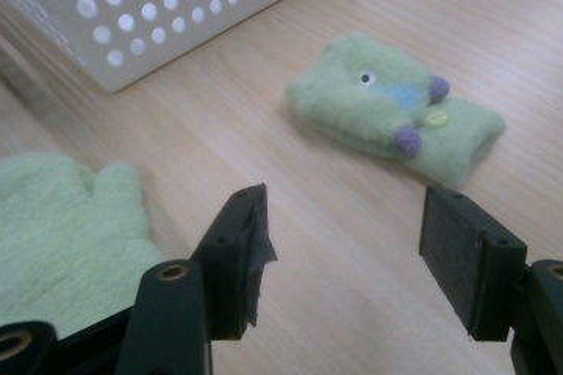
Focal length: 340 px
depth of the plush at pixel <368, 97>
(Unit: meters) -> approx. 0.181 m
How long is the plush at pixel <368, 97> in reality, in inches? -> approx. 4.4 in
